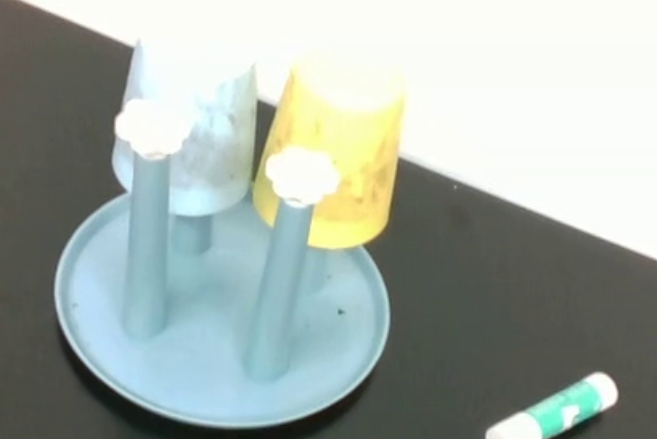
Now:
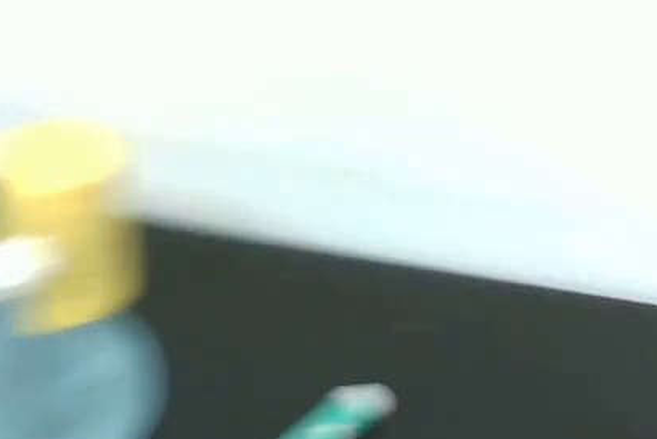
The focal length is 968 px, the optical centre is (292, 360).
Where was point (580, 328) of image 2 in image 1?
out of view
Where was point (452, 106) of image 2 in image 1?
out of view
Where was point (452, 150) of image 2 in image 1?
out of view
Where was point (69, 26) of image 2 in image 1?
out of view
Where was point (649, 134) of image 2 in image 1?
out of view
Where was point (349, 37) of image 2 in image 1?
out of view
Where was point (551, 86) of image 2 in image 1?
out of view
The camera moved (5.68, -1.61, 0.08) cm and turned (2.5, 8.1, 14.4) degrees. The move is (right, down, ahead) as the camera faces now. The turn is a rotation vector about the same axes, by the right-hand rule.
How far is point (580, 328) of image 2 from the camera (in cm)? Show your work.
Same point in image 1: out of view, so can't triangulate
Depth ≈ 64.0 cm
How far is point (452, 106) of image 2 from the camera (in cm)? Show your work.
Same point in image 1: out of view, so can't triangulate
Depth ≈ 58.6 cm
